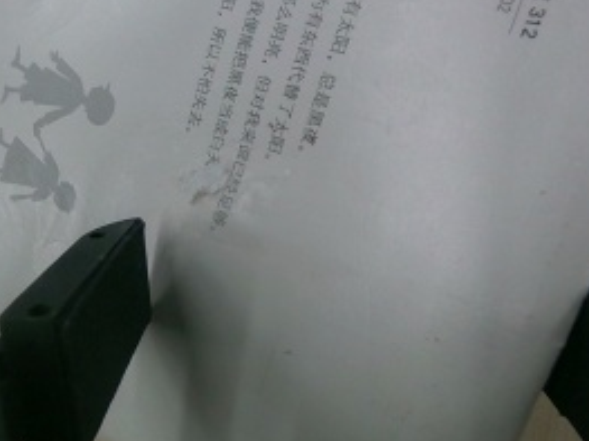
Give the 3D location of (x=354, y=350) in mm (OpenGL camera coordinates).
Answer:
(11, -24, -91)

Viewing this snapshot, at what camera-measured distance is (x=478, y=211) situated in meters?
0.084

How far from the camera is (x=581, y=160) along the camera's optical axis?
0.261 feet

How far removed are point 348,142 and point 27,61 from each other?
0.271ft

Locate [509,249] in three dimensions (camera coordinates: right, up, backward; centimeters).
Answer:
(3.6, -0.5, -8.3)

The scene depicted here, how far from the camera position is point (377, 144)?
9.1 centimetres

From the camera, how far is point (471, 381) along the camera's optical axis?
85 mm

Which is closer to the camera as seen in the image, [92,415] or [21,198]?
[92,415]

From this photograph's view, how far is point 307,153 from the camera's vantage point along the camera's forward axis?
0.096m

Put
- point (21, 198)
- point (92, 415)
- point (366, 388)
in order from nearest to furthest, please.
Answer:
point (92, 415) < point (366, 388) < point (21, 198)

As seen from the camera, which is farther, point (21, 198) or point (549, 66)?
point (21, 198)

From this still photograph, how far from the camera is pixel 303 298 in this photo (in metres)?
0.095

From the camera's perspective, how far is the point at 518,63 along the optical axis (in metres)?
0.083

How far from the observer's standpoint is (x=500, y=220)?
83 mm

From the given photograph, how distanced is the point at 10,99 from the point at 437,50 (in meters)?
0.102

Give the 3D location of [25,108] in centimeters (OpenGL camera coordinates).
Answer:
(-6.6, 2.7, -11.6)

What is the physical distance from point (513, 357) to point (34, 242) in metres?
0.104

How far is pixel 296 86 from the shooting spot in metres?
0.098

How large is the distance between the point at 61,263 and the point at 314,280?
45mm

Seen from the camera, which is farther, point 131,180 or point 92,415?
point 131,180

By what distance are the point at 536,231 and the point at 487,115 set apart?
0.021 metres

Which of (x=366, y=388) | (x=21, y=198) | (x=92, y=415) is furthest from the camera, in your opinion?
(x=21, y=198)
